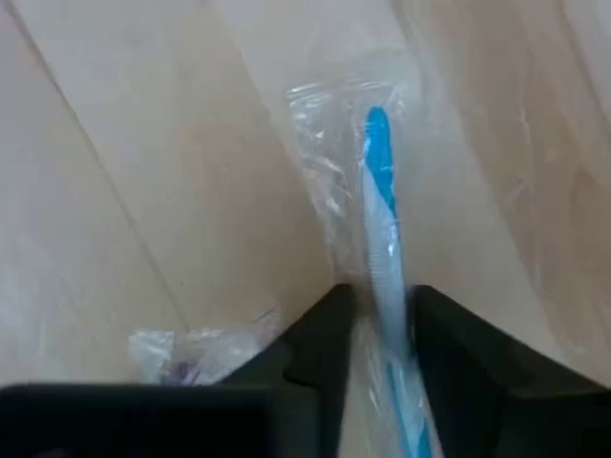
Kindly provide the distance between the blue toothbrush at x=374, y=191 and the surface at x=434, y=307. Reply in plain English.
It comes to 0.029 metres.
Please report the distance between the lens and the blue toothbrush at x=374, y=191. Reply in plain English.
Around 0.092 metres.
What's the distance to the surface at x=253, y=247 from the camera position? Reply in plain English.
Estimated at 0.098 metres.
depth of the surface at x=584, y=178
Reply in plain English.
It's 0.093 metres away.
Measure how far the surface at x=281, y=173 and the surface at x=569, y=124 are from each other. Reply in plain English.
Somewhere around 0.069 metres.
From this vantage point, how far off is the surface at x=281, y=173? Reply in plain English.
Depth: 0.096 metres.
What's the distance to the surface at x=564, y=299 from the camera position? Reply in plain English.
I'd estimate 0.097 metres.
